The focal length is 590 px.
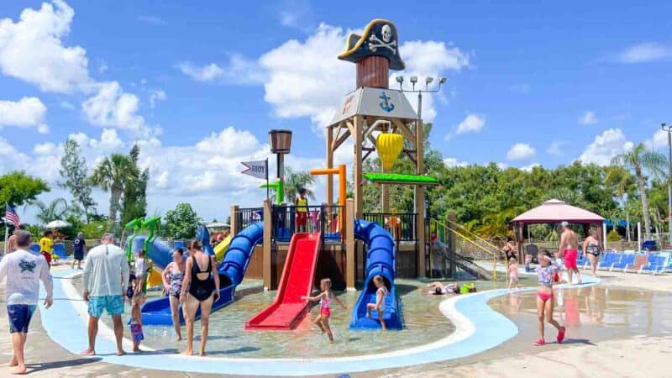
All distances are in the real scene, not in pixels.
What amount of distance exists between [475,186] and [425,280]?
106 ft

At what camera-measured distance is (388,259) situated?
1409 centimetres

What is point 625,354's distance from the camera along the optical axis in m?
7.58

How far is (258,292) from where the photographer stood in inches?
632

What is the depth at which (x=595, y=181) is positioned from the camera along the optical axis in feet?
189

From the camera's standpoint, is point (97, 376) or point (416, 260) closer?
point (97, 376)

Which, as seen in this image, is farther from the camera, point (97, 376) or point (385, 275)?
point (385, 275)

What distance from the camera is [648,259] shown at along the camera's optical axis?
71.1ft

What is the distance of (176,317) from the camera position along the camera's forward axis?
952 centimetres

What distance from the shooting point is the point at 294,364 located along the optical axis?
292 inches

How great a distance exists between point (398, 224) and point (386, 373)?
12.5 meters

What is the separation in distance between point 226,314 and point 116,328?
4.48 metres

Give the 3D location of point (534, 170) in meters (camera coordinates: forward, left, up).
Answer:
(60.00, -20.34, 1.85)

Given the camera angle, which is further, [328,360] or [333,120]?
[333,120]

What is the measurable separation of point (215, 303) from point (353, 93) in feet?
29.5

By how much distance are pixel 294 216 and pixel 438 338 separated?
28.1ft

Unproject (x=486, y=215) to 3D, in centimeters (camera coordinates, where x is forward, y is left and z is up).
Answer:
(4631, -1192, -209)

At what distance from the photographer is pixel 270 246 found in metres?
16.7

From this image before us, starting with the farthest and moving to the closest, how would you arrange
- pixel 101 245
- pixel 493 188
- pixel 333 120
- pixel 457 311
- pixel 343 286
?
pixel 493 188, pixel 333 120, pixel 343 286, pixel 457 311, pixel 101 245

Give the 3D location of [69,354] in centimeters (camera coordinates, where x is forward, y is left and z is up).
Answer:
(798, 363, -226)

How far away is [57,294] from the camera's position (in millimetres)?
15555

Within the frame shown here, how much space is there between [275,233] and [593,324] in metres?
9.35

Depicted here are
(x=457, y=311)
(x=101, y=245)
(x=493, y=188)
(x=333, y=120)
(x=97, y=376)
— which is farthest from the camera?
(x=493, y=188)
